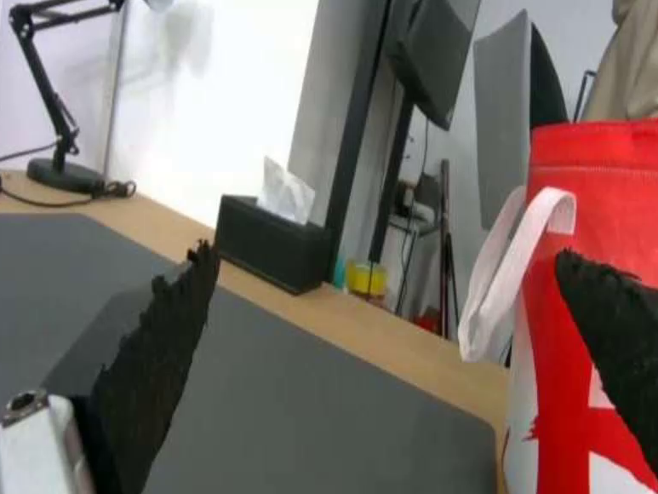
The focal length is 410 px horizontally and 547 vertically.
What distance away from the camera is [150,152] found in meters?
1.128

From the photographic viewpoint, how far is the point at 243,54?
39.25 inches

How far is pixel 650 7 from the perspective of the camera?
95.4 centimetres

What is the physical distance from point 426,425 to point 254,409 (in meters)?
0.218

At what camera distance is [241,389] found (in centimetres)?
46.1

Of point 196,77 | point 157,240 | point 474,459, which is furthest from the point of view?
point 196,77

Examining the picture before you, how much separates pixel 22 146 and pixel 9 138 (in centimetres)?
5.9

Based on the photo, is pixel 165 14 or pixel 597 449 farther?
pixel 165 14

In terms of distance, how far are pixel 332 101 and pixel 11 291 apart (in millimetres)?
783

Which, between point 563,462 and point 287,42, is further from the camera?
point 287,42

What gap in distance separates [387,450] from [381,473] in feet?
0.117

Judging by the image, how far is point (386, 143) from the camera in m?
1.510

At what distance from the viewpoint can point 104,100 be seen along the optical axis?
115.7cm

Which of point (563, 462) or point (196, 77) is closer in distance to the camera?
point (563, 462)

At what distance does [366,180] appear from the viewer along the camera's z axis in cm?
139.7

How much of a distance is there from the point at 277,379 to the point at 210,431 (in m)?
0.115

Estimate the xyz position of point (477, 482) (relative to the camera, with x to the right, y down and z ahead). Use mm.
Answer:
(171, 203, 451)

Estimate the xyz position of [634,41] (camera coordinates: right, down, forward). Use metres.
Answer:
(0.777, -0.393, 0.988)

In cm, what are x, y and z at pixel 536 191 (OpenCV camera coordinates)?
(15.9, -3.2, 30.4)

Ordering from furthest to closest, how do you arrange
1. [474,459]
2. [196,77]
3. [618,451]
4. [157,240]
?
[196,77] → [157,240] → [474,459] → [618,451]

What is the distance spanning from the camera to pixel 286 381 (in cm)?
49.9

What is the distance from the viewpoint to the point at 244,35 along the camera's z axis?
0.992m

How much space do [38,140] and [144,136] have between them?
0.365 meters
